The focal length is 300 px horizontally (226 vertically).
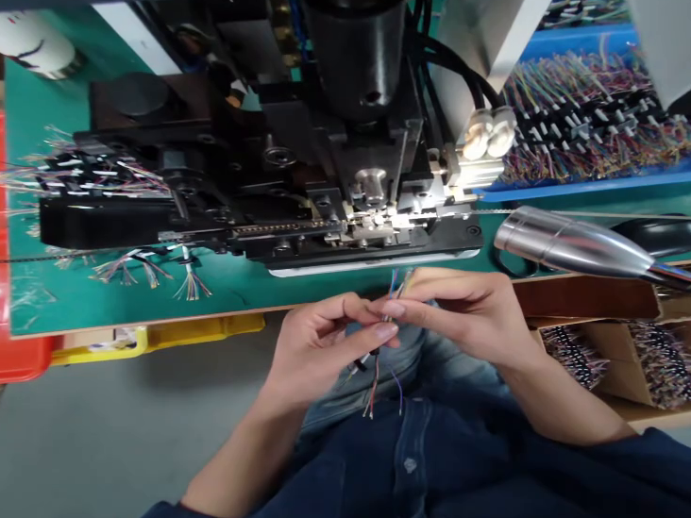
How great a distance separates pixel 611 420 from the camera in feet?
0.793

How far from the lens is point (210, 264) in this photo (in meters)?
0.359

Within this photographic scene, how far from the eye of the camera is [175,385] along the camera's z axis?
3.438 feet

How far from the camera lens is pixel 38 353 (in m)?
0.517

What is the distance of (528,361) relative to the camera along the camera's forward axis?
20.7cm

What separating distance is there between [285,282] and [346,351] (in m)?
0.156

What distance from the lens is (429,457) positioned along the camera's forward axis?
0.887 ft

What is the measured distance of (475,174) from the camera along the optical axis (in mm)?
197

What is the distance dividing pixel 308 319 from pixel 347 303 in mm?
35

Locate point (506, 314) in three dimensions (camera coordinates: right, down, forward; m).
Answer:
(0.118, 0.054, 0.202)

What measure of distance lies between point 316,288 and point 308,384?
0.485 ft

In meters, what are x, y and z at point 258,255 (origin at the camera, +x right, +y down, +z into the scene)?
(-0.075, -0.003, 0.274)

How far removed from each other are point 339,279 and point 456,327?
166mm

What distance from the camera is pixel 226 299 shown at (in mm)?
341

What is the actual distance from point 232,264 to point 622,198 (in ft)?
1.541

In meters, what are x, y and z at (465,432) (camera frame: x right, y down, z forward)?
(0.130, 0.254, 0.287)

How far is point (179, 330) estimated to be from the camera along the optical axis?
64.1 cm
